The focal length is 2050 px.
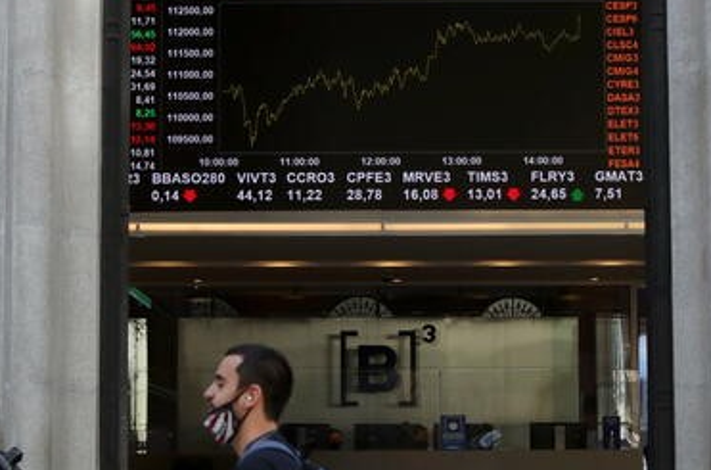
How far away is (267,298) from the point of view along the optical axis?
72.2 ft

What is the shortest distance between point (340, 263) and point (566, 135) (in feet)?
18.7

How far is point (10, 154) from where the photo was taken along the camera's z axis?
11.1 meters

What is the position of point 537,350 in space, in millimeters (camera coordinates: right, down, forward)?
(1890, 1194, 21236)

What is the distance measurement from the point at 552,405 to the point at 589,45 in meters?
6.66

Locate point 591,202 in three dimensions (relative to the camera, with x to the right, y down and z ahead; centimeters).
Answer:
(168, -23, 1457)

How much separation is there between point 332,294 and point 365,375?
39.9 inches

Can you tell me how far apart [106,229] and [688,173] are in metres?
3.32

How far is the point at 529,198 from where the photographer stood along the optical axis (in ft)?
47.9

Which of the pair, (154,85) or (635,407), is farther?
(635,407)

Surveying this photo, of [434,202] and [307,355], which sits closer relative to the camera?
[434,202]

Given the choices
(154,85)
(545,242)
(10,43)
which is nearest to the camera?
(10,43)

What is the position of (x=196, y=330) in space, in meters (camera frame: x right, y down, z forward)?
(-1.71, 1.03, 22.07)

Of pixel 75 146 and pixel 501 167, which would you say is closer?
pixel 75 146

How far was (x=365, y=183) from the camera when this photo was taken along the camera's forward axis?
1481 centimetres

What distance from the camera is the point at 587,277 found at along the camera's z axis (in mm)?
21307

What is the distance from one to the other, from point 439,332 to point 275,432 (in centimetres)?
1527

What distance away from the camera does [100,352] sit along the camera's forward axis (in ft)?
38.3

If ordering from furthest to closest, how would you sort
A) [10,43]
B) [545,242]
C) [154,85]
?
[545,242] > [154,85] > [10,43]

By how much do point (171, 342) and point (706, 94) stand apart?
11.5 m

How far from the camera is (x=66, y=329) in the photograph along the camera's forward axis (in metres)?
11.6

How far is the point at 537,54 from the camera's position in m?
14.9

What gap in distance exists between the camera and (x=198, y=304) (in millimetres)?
22127
